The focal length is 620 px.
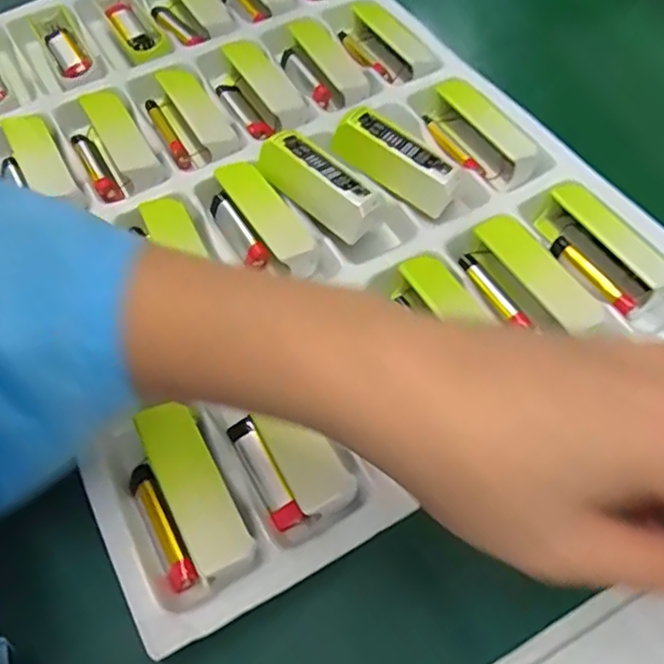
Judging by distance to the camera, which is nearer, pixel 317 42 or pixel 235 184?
pixel 235 184

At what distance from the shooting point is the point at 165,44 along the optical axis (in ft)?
1.411

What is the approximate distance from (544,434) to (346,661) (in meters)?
0.155

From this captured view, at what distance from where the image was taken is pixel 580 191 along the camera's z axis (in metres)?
0.350

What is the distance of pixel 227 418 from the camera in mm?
298

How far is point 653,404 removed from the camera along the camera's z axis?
0.470ft

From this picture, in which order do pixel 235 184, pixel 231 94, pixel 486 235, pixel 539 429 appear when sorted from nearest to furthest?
pixel 539 429, pixel 486 235, pixel 235 184, pixel 231 94

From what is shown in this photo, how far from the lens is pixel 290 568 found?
247mm

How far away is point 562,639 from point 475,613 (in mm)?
34

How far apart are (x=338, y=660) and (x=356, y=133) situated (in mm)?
268

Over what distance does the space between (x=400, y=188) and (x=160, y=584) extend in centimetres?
24.0

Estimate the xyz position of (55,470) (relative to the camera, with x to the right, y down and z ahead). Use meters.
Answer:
(-0.105, 0.053, 0.235)

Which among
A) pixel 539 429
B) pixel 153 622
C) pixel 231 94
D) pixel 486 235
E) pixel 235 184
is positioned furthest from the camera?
pixel 231 94

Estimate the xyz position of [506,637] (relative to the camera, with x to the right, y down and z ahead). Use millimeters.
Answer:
(71, 125, 252)

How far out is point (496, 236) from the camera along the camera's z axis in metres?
0.339

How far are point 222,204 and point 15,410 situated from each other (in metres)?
0.192

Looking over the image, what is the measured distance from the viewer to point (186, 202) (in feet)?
1.149

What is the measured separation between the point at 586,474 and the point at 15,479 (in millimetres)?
192

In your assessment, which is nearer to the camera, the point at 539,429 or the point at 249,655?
the point at 539,429

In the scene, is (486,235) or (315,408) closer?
(315,408)

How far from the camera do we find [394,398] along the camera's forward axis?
6.53 inches

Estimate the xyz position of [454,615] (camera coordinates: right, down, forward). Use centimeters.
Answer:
(5.1, 11.9, 25.9)

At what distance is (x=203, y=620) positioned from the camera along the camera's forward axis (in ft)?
0.779
